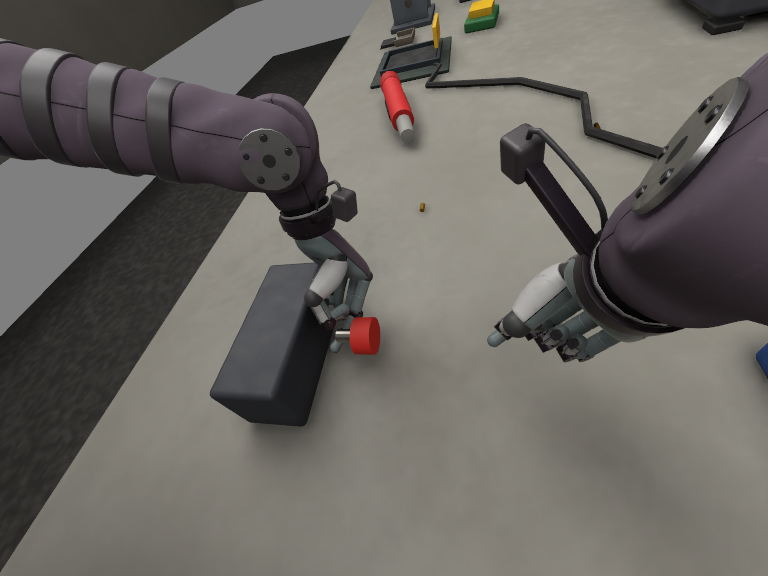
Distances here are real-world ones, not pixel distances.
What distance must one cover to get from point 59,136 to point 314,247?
8.65 inches

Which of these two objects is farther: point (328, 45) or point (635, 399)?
point (328, 45)

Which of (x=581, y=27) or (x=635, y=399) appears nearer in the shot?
(x=635, y=399)

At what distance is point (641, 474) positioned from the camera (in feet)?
1.07

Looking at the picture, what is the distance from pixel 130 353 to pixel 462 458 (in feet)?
6.32

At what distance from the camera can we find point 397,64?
1.19 metres

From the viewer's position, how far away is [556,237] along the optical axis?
540 millimetres

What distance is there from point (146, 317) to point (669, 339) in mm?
2209

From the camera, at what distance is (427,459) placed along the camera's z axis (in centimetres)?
38.2

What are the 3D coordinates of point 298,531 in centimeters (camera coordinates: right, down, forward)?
(-9.2, 26.2, 36.8)

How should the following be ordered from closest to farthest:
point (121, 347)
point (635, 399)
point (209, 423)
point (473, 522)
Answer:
point (473, 522)
point (635, 399)
point (209, 423)
point (121, 347)

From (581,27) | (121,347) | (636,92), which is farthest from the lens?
(121,347)

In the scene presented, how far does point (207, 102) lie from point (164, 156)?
5.0cm

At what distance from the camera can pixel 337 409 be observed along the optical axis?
17.58 inches

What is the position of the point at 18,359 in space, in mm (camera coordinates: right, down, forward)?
(-2054, 402, 1926)

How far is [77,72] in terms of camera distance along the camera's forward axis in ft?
0.75

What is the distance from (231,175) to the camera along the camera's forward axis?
0.878ft

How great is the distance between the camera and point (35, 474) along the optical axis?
4.608 ft

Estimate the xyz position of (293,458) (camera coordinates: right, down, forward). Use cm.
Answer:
(-11.1, 20.9, 42.0)

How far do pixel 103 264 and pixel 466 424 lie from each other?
9.379 feet

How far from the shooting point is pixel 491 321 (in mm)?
473

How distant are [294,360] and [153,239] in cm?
255.6
